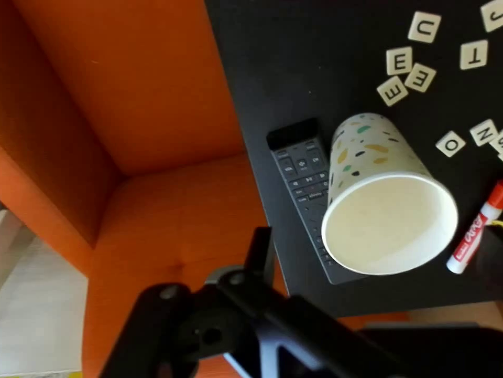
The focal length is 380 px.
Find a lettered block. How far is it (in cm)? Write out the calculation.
Pixel: (419, 79)
Edges: (414, 89), (425, 66)
Size in the image = sqrt((425 - 414)^2 + (89 - 66)^2) = 25 px
Physical size: about 1.9 cm
Depth = focal length * physical size / size in the image = 380 * 1.9 / 25 = 28.9 cm
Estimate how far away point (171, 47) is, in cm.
71.0
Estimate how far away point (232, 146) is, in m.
0.853
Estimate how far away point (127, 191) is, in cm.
88.9
